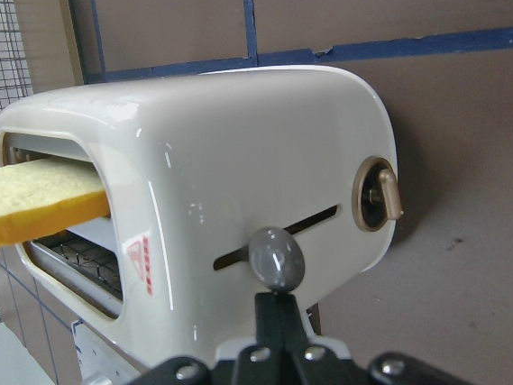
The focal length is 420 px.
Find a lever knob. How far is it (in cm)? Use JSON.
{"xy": [277, 259], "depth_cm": 15.2}
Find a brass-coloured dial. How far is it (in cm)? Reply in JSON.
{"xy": [379, 206], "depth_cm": 21.7}
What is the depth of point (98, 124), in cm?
16.8
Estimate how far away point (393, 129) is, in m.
0.25
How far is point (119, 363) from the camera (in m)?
0.65
